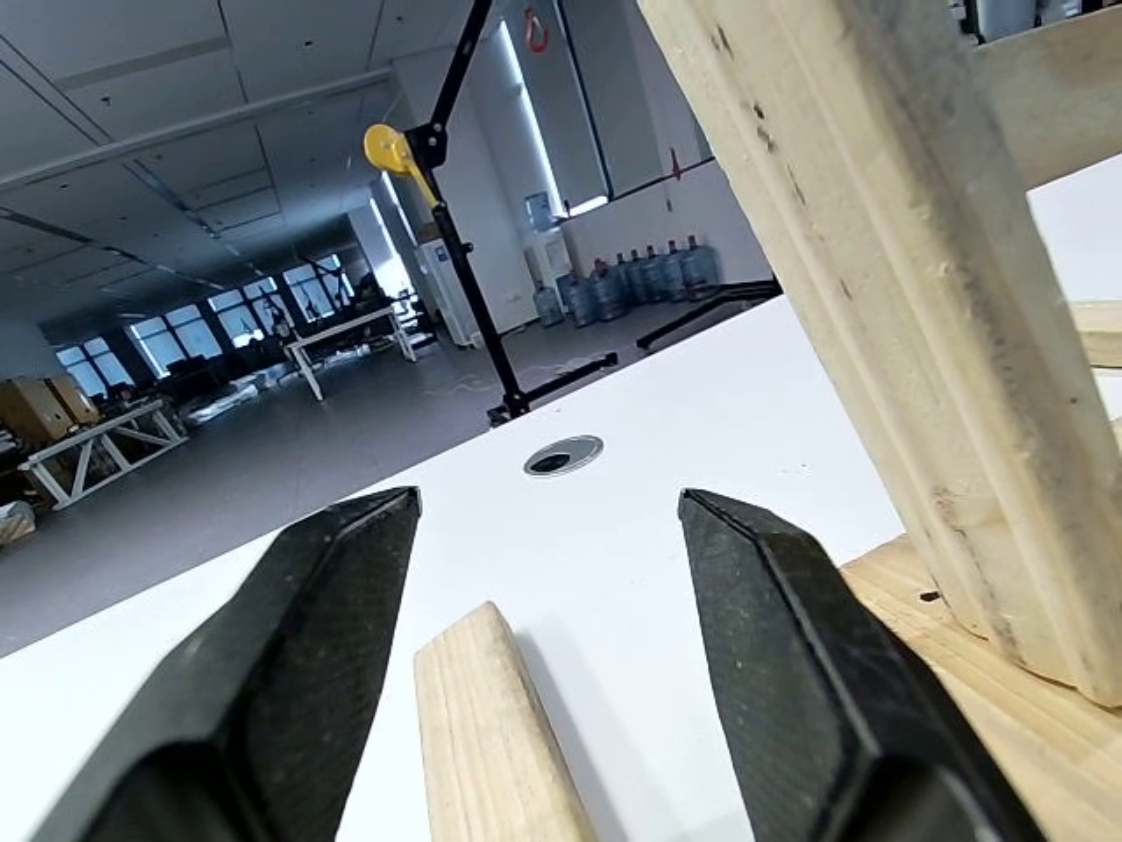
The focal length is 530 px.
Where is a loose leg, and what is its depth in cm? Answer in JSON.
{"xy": [500, 718], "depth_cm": 15.5}
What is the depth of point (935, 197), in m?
0.073
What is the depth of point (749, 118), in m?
0.086
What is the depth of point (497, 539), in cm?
29.9
